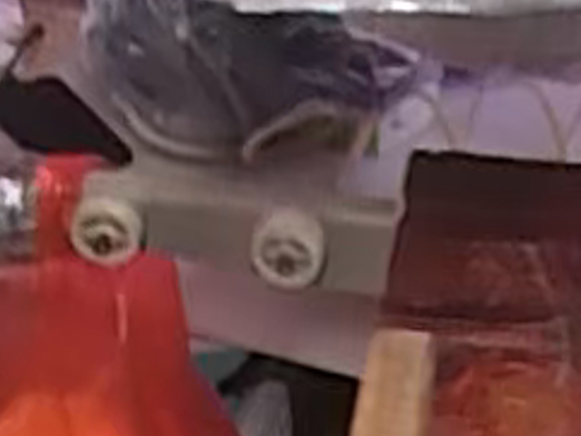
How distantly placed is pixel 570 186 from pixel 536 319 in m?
0.13

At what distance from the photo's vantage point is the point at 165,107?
1.19 meters

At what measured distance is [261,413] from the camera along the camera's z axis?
1.38 metres

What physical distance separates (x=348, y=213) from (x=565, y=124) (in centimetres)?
41.4

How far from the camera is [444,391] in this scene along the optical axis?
0.74m

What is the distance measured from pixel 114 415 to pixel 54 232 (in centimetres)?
16.5

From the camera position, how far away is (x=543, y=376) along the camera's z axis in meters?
0.75

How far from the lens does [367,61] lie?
3.680 ft

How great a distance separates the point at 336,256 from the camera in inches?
36.28

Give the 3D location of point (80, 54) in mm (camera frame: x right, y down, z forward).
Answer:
(-174, -136, 1296)

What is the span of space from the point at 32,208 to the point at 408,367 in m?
0.30

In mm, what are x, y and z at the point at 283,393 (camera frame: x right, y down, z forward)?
(-6, 157, 1358)

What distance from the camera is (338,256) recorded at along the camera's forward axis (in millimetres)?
921

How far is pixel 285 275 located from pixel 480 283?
135 millimetres

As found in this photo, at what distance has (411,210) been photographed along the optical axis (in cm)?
88.2

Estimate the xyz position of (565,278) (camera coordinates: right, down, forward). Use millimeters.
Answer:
(147, 32, 809)

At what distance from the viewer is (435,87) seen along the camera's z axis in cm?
119.9

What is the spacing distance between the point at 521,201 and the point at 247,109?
330 millimetres
